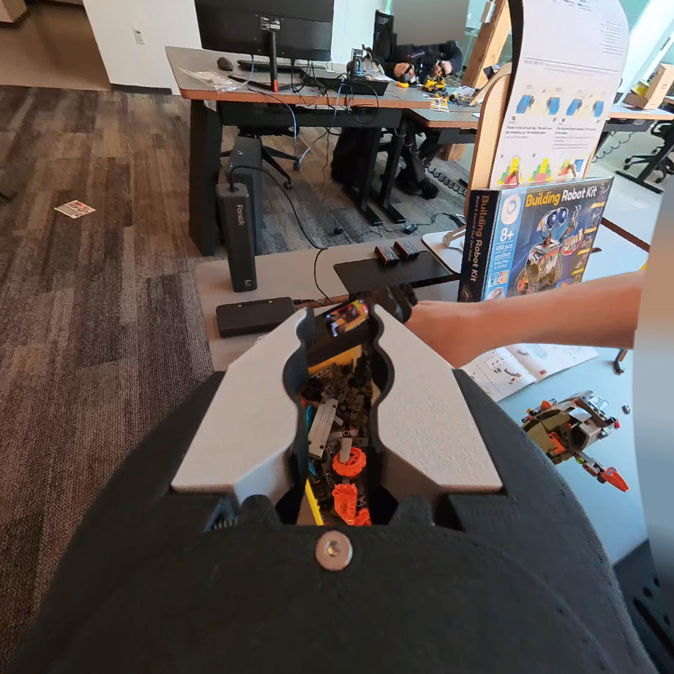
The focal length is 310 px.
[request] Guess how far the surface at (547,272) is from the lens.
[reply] 59.9 cm
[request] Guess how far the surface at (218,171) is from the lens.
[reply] 149.1 cm
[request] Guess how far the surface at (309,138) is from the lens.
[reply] 316.1 cm
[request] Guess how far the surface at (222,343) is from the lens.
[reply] 49.3 cm
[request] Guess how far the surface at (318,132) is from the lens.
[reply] 330.7 cm
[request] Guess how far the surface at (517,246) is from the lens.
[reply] 52.9 cm
